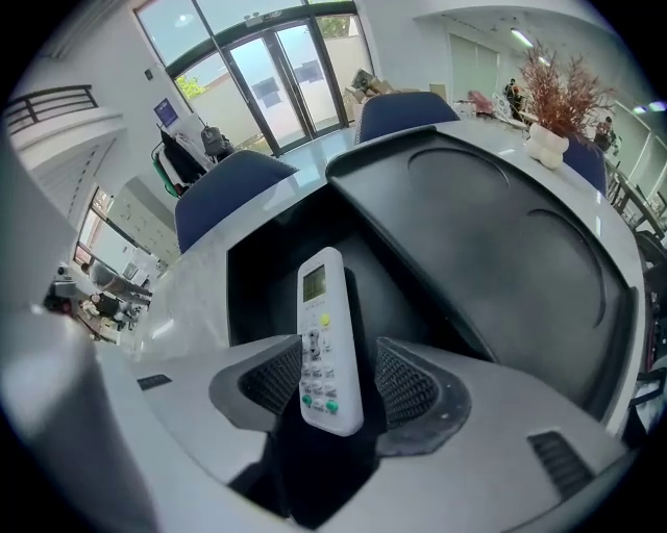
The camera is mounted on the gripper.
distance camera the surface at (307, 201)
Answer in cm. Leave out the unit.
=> 16
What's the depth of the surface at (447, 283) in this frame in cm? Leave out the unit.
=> 8
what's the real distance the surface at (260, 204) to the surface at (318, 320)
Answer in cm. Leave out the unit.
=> 30
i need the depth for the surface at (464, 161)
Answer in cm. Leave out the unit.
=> 12
